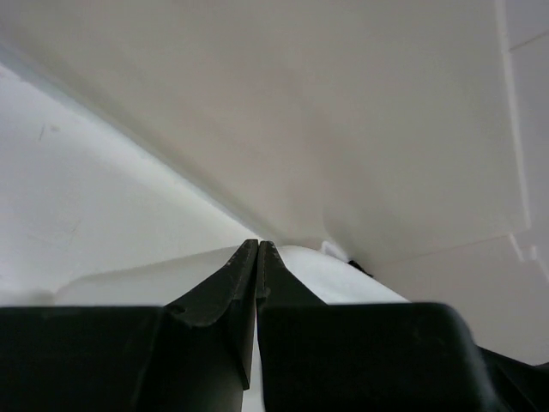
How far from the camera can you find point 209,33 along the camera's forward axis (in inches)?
16.55

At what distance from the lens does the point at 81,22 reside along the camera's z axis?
41.4cm

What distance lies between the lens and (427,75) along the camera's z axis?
46.5cm

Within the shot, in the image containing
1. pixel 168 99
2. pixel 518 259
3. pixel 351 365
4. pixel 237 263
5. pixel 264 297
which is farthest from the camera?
pixel 518 259

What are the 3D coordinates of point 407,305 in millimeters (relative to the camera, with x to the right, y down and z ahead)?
(14, 9, 33)

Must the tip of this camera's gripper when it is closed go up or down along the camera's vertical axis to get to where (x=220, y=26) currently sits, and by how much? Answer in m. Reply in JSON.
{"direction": "up", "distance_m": 0.246}

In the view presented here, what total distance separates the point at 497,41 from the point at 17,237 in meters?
0.635

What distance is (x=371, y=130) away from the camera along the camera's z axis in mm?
550

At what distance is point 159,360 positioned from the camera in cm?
3.3

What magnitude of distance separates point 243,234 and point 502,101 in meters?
0.528

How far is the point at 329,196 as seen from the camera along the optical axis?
70.6 cm

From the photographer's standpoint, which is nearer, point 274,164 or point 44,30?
point 44,30

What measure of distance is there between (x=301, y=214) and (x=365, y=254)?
28.3cm

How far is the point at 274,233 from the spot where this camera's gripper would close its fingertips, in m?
0.691

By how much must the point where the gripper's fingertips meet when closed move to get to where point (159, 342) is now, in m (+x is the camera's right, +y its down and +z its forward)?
(-0.006, -0.004, -0.117)

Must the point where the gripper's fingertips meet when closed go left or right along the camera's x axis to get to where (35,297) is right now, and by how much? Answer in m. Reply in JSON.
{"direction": "left", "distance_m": 0.259}

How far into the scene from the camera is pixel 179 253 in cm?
57.6

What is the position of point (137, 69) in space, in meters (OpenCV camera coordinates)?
(-0.183, -0.199, 0.466)

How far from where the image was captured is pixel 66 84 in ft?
1.601

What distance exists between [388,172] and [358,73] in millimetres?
235

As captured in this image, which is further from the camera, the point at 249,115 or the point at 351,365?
the point at 249,115

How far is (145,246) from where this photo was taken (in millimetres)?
522

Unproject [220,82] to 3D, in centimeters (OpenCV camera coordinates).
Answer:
(-6.8, -18.4, 48.0)

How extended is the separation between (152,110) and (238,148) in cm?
15.3

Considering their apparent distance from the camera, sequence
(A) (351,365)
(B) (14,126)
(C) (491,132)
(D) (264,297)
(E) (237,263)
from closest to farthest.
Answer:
(A) (351,365)
(D) (264,297)
(E) (237,263)
(B) (14,126)
(C) (491,132)

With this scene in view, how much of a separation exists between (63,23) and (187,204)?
1.074 ft

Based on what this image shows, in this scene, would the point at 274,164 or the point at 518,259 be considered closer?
the point at 274,164
